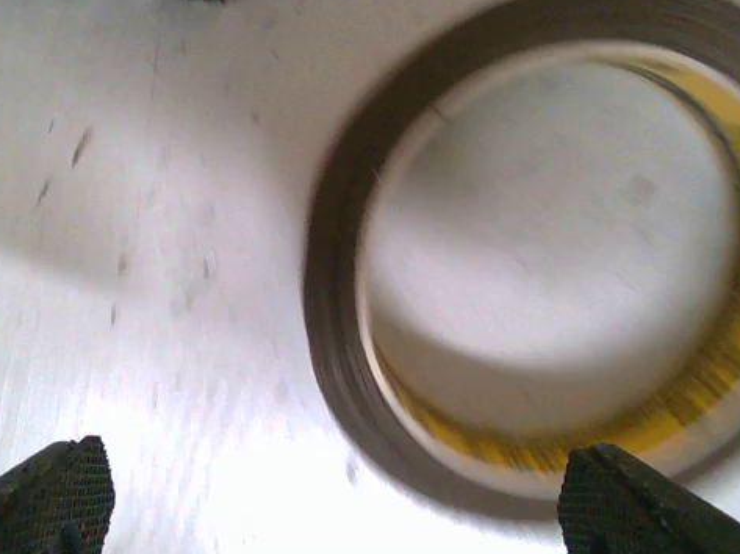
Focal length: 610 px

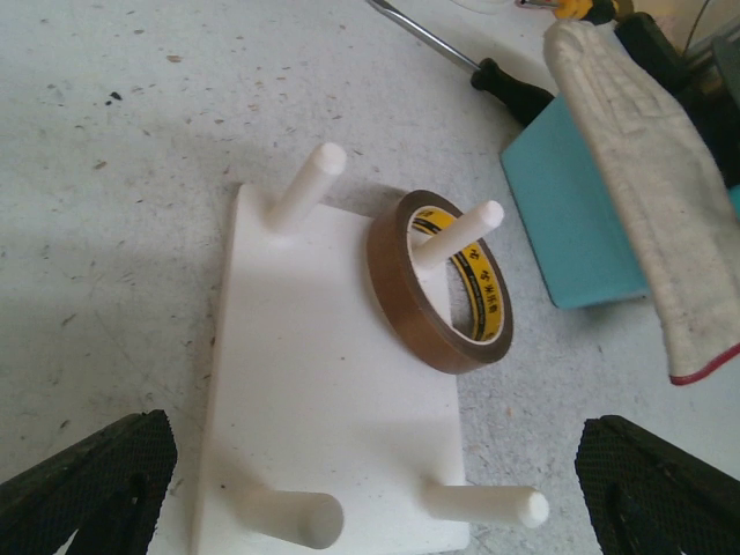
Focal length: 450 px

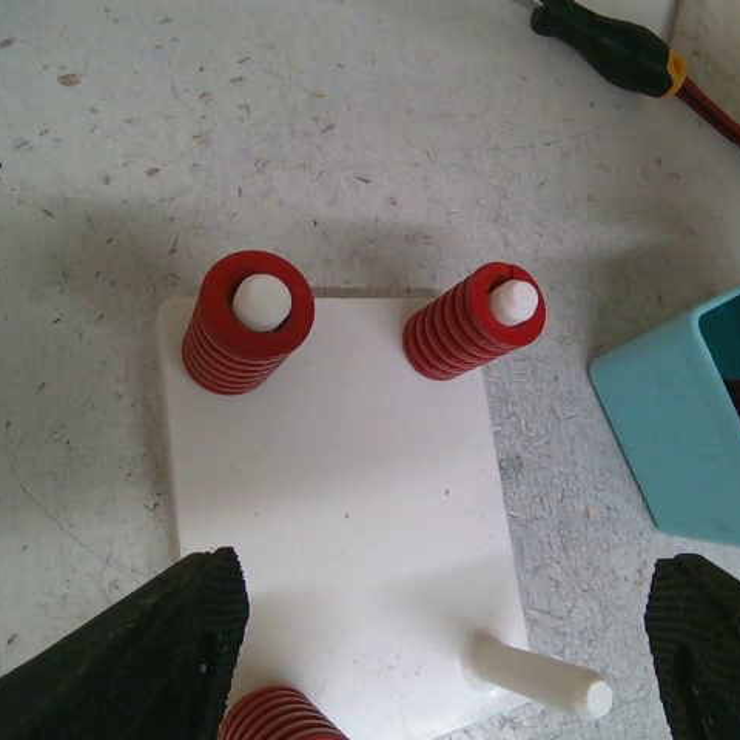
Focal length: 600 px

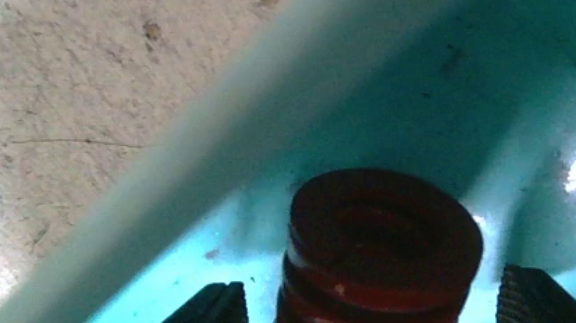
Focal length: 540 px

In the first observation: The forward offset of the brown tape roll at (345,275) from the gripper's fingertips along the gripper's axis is 3.5 cm.
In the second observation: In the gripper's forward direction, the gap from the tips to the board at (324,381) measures 8.5 cm.
